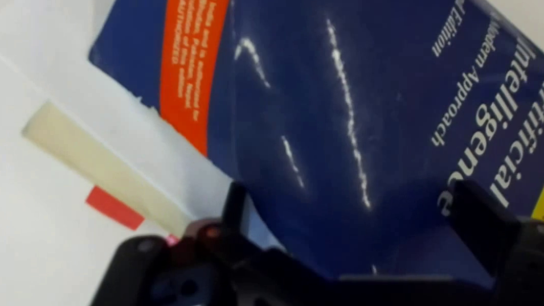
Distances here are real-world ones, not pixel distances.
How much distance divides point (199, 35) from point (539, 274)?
12.8 centimetres

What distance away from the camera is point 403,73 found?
146 millimetres

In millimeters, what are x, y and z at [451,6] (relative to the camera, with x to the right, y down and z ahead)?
(73, -60, 152)

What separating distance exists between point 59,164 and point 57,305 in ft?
0.224

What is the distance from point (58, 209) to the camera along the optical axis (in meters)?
0.185

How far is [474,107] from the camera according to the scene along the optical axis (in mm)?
155

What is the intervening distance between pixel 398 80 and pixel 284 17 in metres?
0.050

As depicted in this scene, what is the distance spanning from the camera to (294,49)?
0.450 feet

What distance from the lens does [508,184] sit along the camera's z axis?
0.536 feet

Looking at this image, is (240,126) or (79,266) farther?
(79,266)

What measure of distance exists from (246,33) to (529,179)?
141 millimetres

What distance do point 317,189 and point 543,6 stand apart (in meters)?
0.243

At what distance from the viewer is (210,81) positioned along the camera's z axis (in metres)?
0.145

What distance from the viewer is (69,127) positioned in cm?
17.5

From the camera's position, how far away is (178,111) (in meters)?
0.154

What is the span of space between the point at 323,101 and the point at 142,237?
77 mm

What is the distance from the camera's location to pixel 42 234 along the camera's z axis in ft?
0.601

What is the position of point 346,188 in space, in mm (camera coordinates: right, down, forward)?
(28, 14, 142)

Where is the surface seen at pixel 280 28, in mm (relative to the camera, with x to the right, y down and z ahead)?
(3, -45, 136)

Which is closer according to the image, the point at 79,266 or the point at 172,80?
the point at 172,80

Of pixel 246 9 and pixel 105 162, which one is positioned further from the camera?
pixel 105 162
